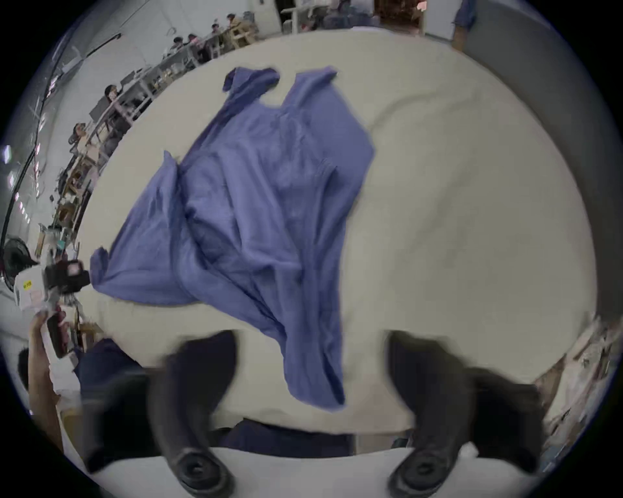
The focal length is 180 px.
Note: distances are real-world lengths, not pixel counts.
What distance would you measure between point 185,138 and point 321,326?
0.45 metres

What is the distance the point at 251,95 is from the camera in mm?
287

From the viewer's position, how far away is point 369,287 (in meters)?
0.16

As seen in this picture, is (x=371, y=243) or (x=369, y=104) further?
(x=369, y=104)

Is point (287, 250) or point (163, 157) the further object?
point (163, 157)

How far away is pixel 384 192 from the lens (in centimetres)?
18.5

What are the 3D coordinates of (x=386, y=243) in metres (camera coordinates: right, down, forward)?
(0.074, -0.006, 0.171)

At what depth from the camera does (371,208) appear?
182 mm

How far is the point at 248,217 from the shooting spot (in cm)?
18.8

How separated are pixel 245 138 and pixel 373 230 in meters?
0.23

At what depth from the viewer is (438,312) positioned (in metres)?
0.15

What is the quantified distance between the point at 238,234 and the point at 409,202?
191mm

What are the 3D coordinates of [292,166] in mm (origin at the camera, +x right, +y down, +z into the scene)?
(-22, -97, 201)

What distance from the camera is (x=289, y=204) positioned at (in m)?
0.19

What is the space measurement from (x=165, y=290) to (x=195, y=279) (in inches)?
2.73

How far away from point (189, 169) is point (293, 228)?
0.23 m

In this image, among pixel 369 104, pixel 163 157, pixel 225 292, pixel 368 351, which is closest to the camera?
pixel 368 351

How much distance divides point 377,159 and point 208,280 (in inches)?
9.45

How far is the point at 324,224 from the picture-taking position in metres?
0.18

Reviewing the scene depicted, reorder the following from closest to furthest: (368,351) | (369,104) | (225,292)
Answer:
(368,351), (225,292), (369,104)

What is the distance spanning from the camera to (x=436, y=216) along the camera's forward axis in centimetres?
16.9

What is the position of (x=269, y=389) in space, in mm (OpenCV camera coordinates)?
(-44, 146, 153)

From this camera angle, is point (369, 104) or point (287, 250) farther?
point (369, 104)
